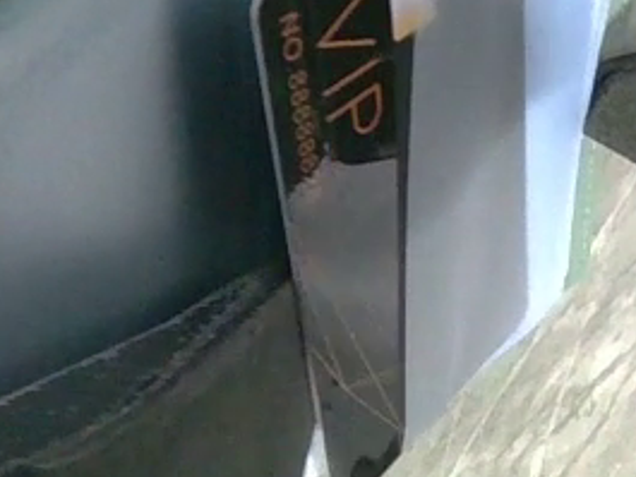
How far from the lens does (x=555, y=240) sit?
19.3cm

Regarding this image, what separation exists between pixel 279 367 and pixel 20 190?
0.117 ft

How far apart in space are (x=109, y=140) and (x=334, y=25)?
0.094 ft

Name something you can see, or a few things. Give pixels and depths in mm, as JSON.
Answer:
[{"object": "dark card", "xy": [404, 164], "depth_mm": 144}]

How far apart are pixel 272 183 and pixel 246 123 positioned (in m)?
0.010

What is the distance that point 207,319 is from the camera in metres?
0.116

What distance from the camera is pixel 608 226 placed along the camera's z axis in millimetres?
225

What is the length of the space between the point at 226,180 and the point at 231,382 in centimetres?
3.5

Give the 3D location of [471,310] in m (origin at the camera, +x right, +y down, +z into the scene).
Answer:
(0.026, 0.012, 0.173)

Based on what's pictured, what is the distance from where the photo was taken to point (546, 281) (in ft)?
0.642

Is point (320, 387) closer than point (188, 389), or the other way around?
point (188, 389)

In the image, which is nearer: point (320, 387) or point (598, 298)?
point (320, 387)

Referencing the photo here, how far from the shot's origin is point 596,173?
0.694 feet

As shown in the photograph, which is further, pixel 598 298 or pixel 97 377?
pixel 598 298

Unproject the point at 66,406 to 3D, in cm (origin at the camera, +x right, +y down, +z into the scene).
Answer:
(-2.0, 1.4, 9.4)

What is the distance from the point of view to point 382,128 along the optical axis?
13.7cm

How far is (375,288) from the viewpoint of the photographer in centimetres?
14.8

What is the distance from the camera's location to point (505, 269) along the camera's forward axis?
0.586 feet
